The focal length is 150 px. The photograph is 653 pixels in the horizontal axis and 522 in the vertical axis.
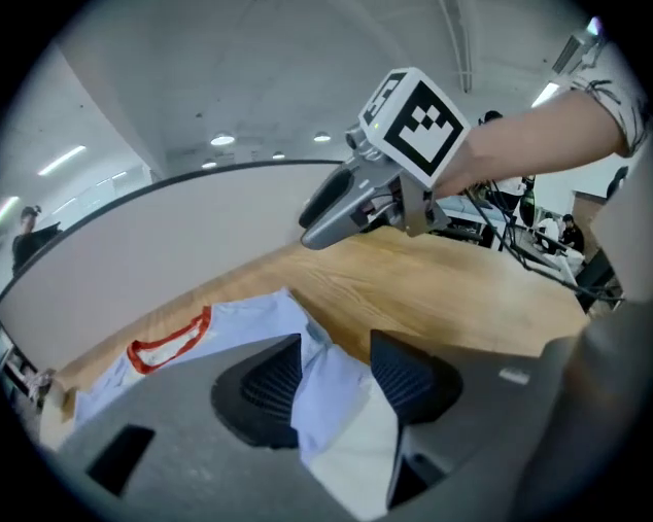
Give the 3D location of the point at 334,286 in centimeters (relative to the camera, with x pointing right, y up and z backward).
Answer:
(1.4, -4.7, -28.3)

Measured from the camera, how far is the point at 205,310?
23.8 centimetres

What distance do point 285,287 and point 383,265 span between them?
0.211m

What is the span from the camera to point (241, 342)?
0.183 meters

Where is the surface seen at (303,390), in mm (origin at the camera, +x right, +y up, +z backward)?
(-23, -124, -123)

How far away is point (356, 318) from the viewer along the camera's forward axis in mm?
214

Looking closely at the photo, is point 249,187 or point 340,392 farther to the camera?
point 249,187

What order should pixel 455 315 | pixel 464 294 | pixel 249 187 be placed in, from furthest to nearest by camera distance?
pixel 249 187 → pixel 464 294 → pixel 455 315

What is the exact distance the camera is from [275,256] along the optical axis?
417 mm

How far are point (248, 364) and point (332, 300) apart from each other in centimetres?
19.5

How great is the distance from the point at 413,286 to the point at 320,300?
166 millimetres

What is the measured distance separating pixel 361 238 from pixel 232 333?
1.352ft

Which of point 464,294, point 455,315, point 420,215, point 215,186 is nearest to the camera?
point 420,215

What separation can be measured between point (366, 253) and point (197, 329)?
0.384 m

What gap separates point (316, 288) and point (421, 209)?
215 millimetres

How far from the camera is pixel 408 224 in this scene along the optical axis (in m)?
0.139

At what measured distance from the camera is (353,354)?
6.54 inches

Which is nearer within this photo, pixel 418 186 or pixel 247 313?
pixel 418 186

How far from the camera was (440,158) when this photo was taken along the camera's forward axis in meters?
0.088

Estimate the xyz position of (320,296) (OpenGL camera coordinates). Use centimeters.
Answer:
(-1.0, -6.1, -26.5)

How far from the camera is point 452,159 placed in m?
0.089

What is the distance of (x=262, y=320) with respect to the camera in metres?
0.216

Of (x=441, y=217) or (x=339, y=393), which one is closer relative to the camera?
(x=339, y=393)
